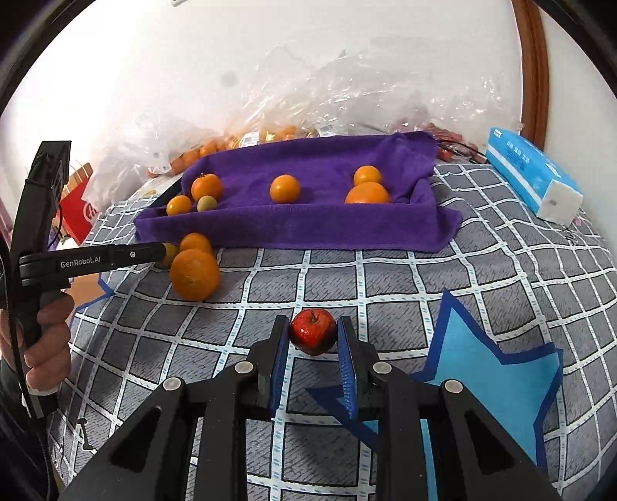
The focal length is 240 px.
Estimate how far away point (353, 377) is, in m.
0.08
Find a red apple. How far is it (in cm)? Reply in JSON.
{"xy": [313, 327], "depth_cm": 11.0}
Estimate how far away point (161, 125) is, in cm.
33.2
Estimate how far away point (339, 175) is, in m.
0.28
